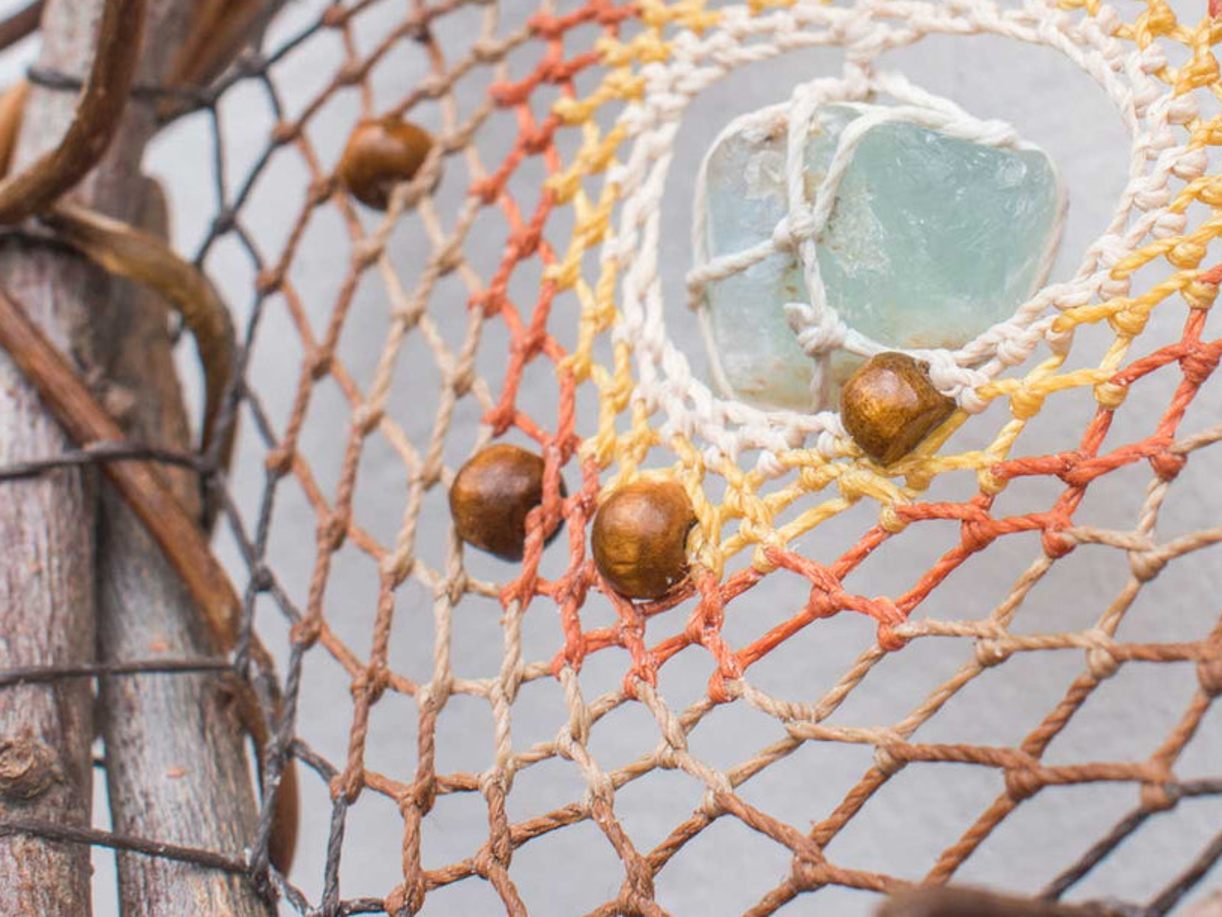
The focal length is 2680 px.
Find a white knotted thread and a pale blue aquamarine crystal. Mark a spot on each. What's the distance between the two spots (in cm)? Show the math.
White knotted thread: pixel (827, 328), depth: about 20.0 cm
Pale blue aquamarine crystal: pixel (874, 247), depth: about 20.0 cm
Offset in the image plane: about 0.7 cm
Depth offset = 20.0 - 20.0 = 0.0 cm
Distance = sqrt(offset in the image plane^2 + depth offset^2) = sqrt(0.7^2 + 0.0^2) = 0.7 cm
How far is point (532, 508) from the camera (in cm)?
20.9
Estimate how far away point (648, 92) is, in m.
0.221
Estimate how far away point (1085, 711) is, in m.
0.222
